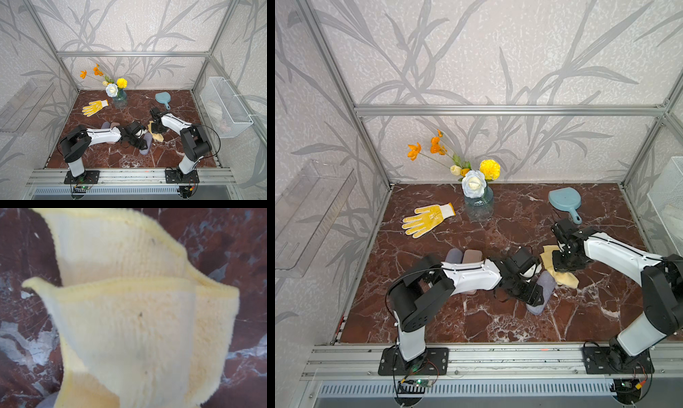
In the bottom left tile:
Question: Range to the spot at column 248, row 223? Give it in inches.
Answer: ~4 in

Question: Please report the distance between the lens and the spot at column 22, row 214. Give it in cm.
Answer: ~11 cm

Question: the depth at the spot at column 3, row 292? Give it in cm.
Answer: ~12 cm

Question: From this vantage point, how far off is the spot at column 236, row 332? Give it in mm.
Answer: ~109 mm

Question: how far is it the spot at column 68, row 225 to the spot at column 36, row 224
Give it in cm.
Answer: ~4 cm

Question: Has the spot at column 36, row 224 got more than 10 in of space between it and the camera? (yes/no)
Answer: no

